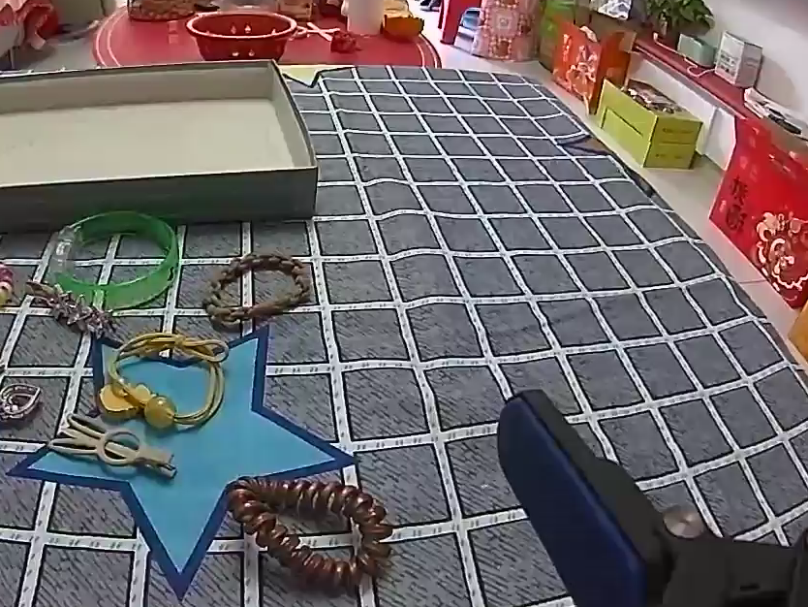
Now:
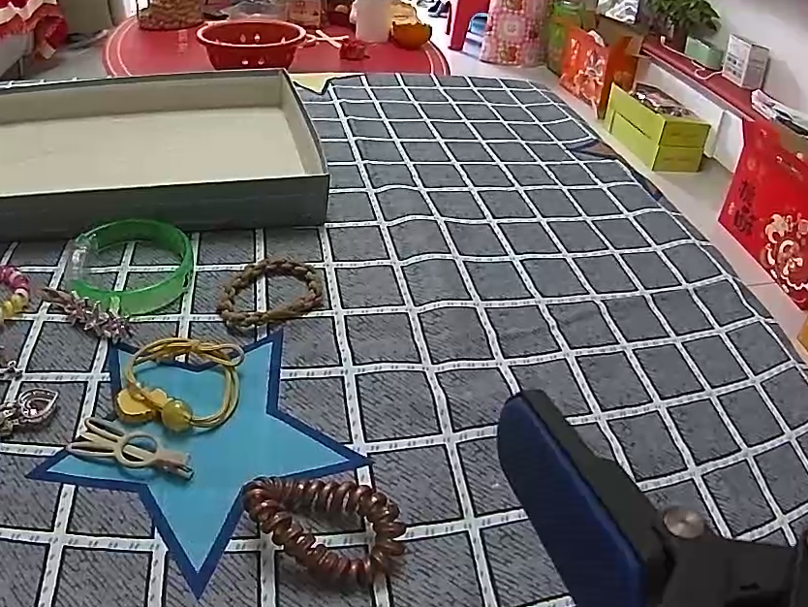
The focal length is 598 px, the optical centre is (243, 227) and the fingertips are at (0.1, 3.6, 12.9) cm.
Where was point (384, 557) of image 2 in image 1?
[369, 558]
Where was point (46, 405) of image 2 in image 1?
[29, 401]
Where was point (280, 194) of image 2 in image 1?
[268, 187]
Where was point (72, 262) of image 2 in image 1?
[56, 255]
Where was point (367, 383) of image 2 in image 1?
[354, 380]
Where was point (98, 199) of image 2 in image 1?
[84, 191]
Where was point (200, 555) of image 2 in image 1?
[182, 555]
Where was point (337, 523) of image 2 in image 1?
[322, 524]
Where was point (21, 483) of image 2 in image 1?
[3, 480]
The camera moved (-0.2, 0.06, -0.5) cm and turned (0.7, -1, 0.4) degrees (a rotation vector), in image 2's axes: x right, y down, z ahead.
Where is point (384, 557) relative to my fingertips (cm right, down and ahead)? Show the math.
Match in image 1: (369, 558)
Lens distortion: large, but it has little effect on this depth
Corrected for the turn = (369, 558) rotated by (-0.7, 1, -0.4) degrees = (383, 568)
Parallax in y = 568 - 557 = 11 px
Pixels from centre = 568 - 227 = 341 px
Depth = (focal length * move down - pixels from centre * move ahead) / parallax = (598 * 0.06 - 341 * (-0.5)) / 11 = (35.88 - (-170.5)) / 11 = 206.38 / 11 = 18.8 cm
Right of the camera: about 5.0 cm
Down from the camera: about 11.9 cm
Offset = (right, down, depth) - fingertips = (5.0, 11.9, 18.8) - (0.1, 3.6, 12.9) = (4.9, 8.3, 5.9) cm
Is that point where the fingertips would close? no
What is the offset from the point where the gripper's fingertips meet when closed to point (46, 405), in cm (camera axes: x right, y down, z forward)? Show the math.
Match in image 1: (29, 401)
Lens distortion: too large to triangulate
Estimated depth: about 24.7 cm
Right of the camera: about -8.7 cm
Down from the camera: about 7.9 cm
Offset = (right, down, depth) - fingertips = (-8.7, 7.9, 24.7) - (0.1, 3.6, 12.9) = (-8.8, 4.3, 11.8) cm
Is that point where the fingertips would close? no
